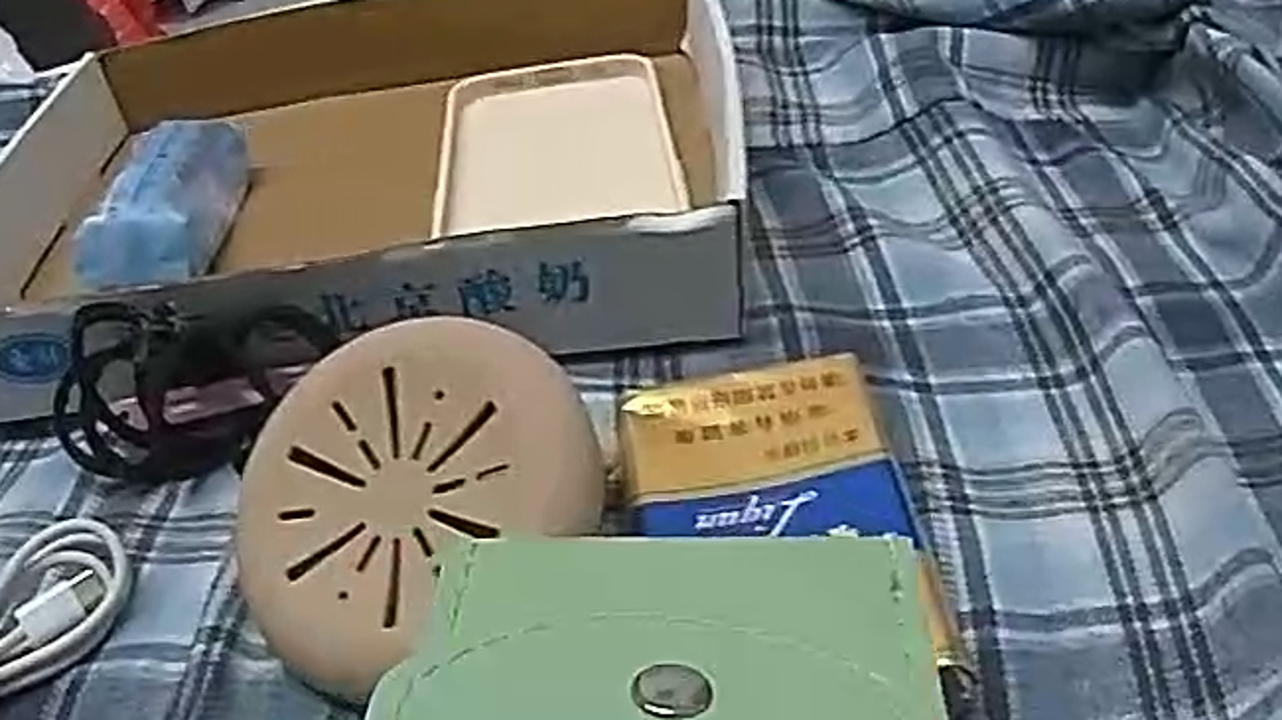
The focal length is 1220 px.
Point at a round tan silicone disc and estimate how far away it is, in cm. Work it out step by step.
Location: (428, 436)
Edges: (248, 600), (561, 370)
Span in pixels = sqrt((561 - 248)^2 + (600 - 370)^2) = 388 px
Physical span: about 7.9 cm
Distance = focal length * physical span / span in pixels = 1220 * 7.9 / 388 = 24.8 cm
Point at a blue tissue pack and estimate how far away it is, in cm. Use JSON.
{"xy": [176, 196], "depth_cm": 34.1}
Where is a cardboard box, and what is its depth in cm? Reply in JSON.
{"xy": [330, 89], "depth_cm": 43.0}
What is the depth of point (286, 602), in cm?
23.5
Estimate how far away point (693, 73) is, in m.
0.406
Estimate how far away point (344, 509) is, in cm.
24.0
